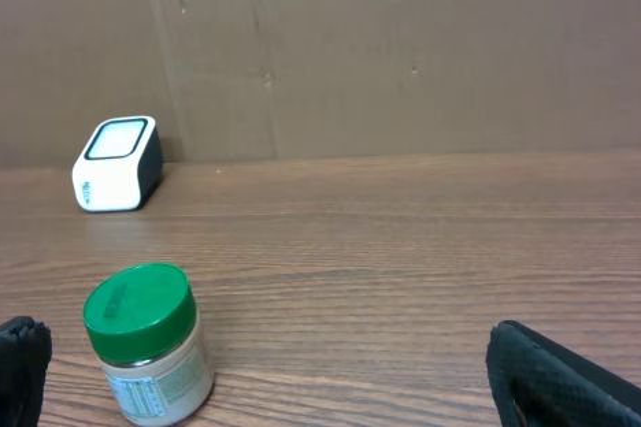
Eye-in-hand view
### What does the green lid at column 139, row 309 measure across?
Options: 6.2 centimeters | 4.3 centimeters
6.2 centimeters

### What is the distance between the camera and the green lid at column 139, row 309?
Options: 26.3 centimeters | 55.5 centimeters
26.3 centimeters

